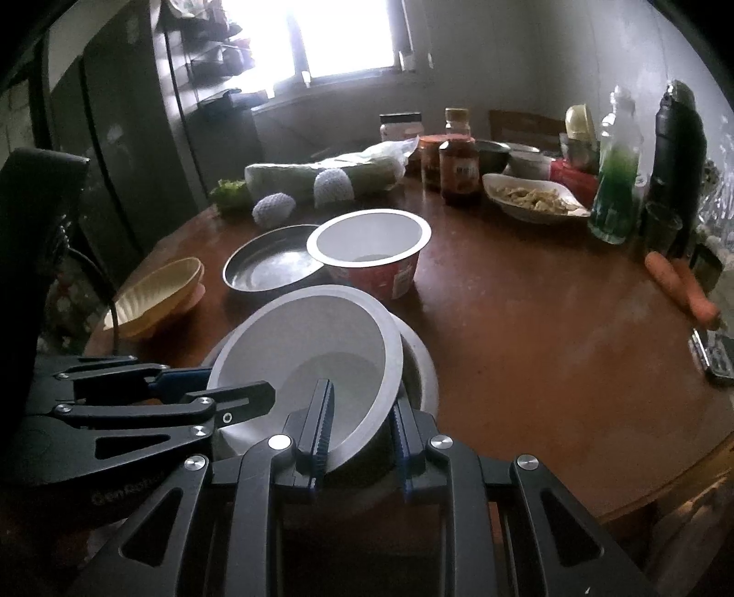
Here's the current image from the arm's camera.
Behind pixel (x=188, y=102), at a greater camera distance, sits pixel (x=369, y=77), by 330 millimetres.
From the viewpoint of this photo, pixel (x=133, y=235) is 936 millimetres away.
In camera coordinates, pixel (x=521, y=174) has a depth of 446 millimetres.
